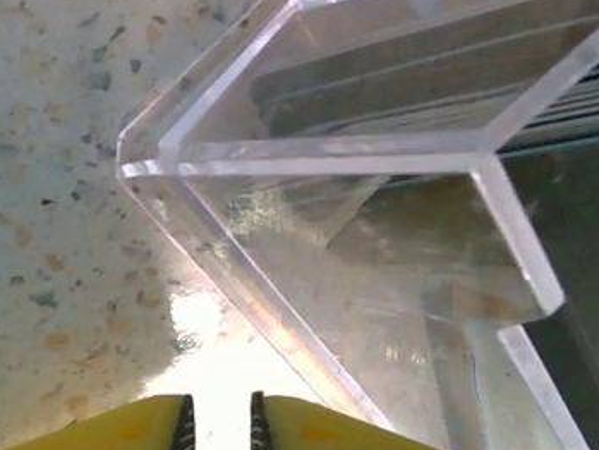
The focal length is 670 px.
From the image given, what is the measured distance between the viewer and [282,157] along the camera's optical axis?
7.3cm

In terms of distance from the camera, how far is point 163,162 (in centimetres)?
8.6

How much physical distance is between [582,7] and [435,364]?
0.163 feet

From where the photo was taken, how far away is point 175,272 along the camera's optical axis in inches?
3.77

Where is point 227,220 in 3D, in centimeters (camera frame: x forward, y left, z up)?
(8.8, 1.0, 0.1)

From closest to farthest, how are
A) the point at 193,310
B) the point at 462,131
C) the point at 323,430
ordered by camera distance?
the point at 462,131, the point at 323,430, the point at 193,310

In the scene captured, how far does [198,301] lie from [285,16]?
43mm

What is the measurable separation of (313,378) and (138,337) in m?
0.034

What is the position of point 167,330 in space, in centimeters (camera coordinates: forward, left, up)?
(9.8, 2.0, -1.6)

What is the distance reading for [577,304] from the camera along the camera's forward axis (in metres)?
0.081

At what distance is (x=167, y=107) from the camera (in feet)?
0.285

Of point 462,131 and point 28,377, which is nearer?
point 462,131

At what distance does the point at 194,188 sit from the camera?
3.33 inches

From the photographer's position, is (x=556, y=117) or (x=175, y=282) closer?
(x=556, y=117)

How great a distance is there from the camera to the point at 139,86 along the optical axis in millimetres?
84

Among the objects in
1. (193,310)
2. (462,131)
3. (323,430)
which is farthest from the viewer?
(193,310)

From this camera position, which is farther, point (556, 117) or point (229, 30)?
point (229, 30)

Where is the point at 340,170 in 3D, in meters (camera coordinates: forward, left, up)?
(0.069, -0.004, 0.006)

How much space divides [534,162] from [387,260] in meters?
0.019

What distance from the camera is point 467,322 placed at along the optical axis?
0.264 feet

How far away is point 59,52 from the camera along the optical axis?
0.076 m

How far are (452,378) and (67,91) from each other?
0.207ft

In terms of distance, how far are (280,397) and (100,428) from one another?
24 mm
